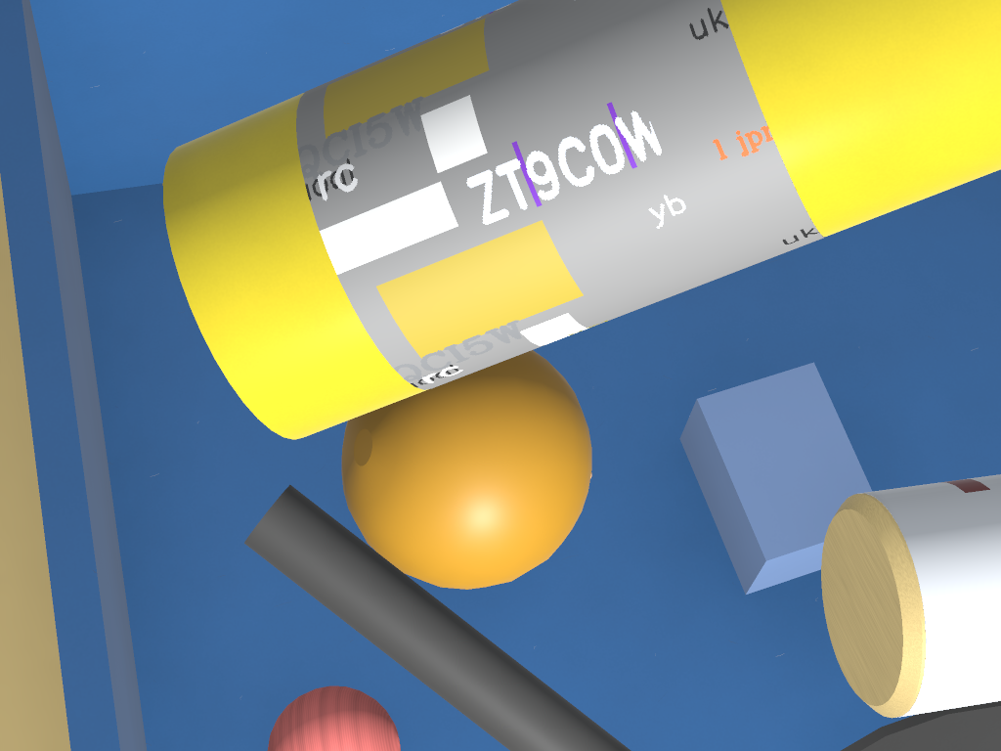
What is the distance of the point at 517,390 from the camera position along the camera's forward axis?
604mm

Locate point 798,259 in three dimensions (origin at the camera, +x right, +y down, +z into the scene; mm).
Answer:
(104, -40, 744)

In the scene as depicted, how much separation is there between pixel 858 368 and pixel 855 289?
1.17 inches

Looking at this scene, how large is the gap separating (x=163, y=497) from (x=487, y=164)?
0.211m

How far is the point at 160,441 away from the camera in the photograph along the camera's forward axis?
69.7 centimetres

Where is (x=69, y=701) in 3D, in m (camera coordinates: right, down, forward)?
(-0.099, 0.075, 0.492)

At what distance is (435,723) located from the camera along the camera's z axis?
667 mm

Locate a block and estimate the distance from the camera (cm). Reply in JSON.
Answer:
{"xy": [772, 472], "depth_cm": 67.4}

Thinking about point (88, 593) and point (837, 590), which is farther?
point (837, 590)

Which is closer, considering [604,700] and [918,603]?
[918,603]

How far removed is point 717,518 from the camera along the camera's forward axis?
699 mm

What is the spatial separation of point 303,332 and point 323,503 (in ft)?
0.498

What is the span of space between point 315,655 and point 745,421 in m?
0.155

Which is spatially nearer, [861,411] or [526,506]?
[526,506]

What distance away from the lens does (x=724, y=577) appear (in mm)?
695

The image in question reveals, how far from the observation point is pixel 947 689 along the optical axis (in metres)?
0.606

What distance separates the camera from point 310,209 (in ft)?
1.786

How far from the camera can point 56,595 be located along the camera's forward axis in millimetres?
502
